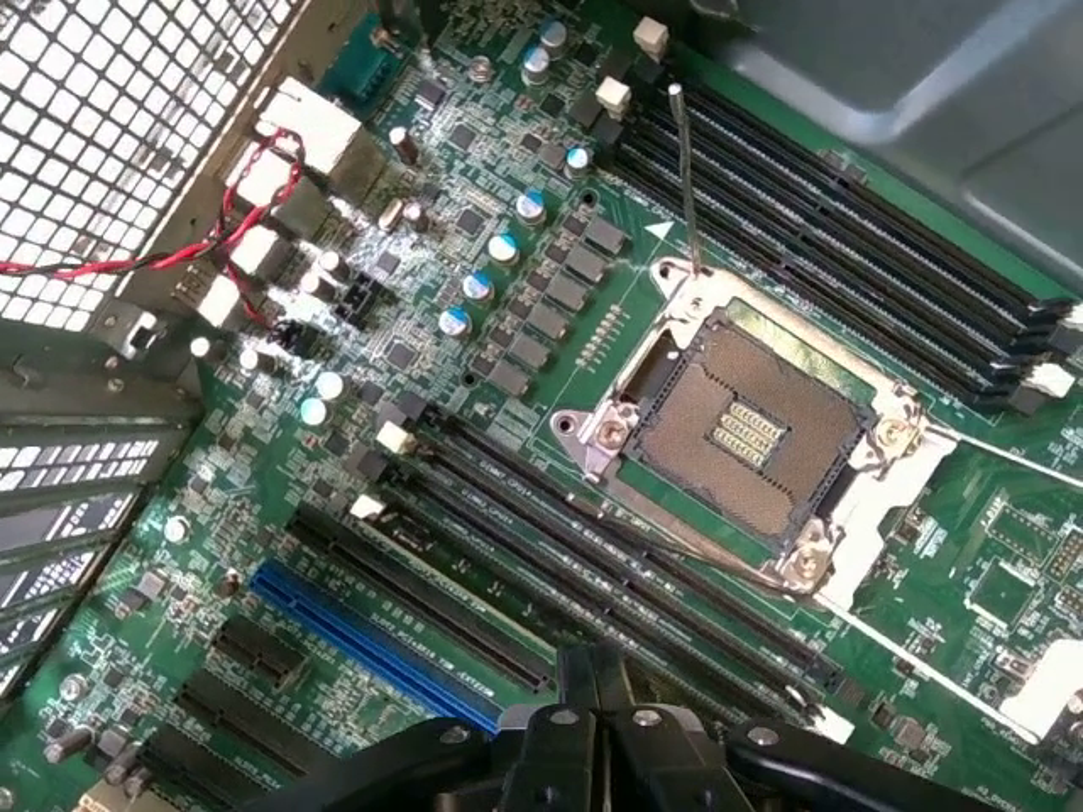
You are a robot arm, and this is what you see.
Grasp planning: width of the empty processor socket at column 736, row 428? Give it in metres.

The empty processor socket at column 736, row 428: about 0.06 m.

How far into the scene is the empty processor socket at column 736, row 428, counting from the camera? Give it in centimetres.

Roughly 20 cm from the viewpoint.

